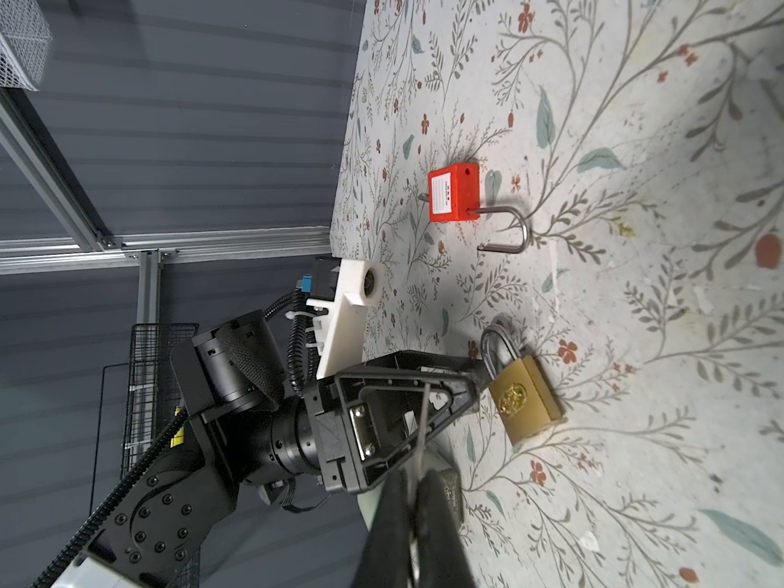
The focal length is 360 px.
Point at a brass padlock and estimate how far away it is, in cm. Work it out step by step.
Location: (526, 403)
Opposite edges: (486, 327), (538, 431)
Span in pixels = sqrt((538 - 486)^2 + (431 - 327)^2) = 116 px
Physical span: about 7.6 cm
Depth = focal length * physical span / span in pixels = 360 * 7.6 / 116 = 23.6 cm
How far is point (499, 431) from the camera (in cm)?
27.7
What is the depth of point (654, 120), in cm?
15.0
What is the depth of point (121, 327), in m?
0.69
